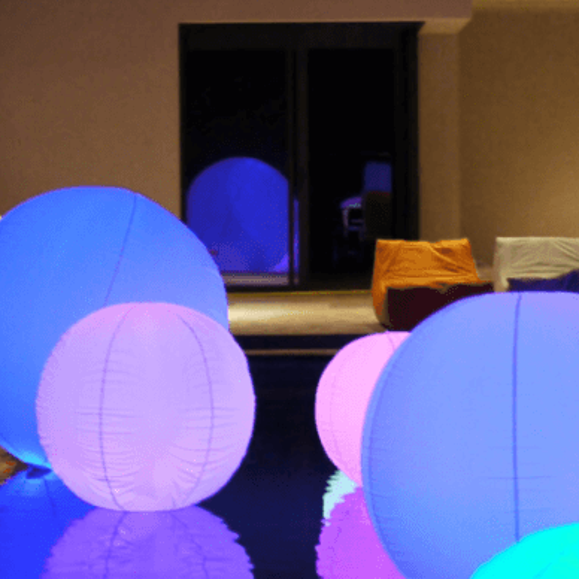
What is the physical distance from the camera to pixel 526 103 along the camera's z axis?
559 inches

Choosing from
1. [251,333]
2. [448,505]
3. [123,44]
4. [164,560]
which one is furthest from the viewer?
[123,44]

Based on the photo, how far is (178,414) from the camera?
15.0 ft

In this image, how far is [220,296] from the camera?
5.69 meters

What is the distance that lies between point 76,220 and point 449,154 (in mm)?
8240

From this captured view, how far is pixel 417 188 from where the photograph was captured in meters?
13.1

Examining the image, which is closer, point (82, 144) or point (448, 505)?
point (448, 505)

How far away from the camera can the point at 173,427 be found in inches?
180

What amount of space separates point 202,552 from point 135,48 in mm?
8272

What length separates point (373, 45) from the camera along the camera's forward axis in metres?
12.8

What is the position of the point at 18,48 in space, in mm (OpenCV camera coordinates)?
(-2504, -2225, 12092)

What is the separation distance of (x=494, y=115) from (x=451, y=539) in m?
11.1

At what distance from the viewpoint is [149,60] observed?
480 inches

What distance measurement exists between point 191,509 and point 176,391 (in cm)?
82

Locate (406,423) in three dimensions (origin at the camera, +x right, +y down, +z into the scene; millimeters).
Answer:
(291, 332, 3453)

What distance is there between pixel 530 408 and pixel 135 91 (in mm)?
9337

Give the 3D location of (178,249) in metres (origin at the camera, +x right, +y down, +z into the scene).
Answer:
(-0.45, -0.16, 5.47)

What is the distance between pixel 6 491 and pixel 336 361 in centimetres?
146

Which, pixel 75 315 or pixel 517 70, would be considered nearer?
pixel 75 315

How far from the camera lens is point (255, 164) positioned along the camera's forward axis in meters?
12.7

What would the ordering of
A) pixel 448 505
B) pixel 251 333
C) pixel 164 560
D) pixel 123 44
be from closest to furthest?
pixel 448 505 < pixel 164 560 < pixel 251 333 < pixel 123 44

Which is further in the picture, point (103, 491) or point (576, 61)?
point (576, 61)

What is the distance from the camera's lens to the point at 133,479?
4678 millimetres
